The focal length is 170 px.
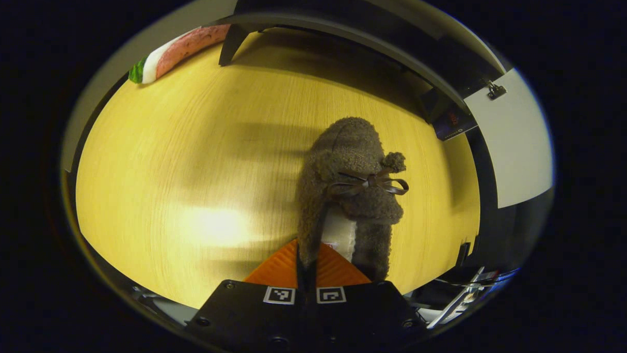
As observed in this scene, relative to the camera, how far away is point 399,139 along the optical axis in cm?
22.3

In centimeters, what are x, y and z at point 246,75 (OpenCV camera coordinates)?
(-9.1, -15.9, 17.4)

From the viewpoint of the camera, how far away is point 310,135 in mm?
179

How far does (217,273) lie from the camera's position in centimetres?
11.7

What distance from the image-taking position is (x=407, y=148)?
0.224 m

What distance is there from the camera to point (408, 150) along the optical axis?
22.4cm

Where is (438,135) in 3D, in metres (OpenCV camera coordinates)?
(0.264, -0.096, 0.264)

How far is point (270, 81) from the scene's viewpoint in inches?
7.17

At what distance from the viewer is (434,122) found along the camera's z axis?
0.854 ft

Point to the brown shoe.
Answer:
[351,194]

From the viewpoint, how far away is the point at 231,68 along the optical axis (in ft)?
0.556
